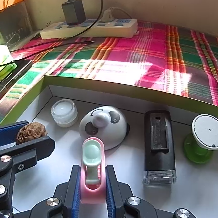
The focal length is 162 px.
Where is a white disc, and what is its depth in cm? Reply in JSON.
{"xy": [206, 137], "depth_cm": 10.2}
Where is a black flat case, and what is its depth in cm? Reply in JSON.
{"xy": [159, 143], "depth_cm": 12.0}
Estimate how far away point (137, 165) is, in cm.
13.4
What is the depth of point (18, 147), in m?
0.108
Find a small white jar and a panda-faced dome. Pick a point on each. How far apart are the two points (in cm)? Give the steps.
Small white jar: pixel (64, 111), depth: about 16.6 cm
Panda-faced dome: pixel (104, 127), depth: about 14.3 cm
Difference in the image plane: about 4.3 cm
Depth difference = 16.6 - 14.3 = 2.3 cm
Straight-line distance = sqrt(difference in the image plane^2 + depth difference^2) = sqrt(4.3^2 + 2.3^2) = 4.9 cm
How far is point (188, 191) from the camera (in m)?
0.110
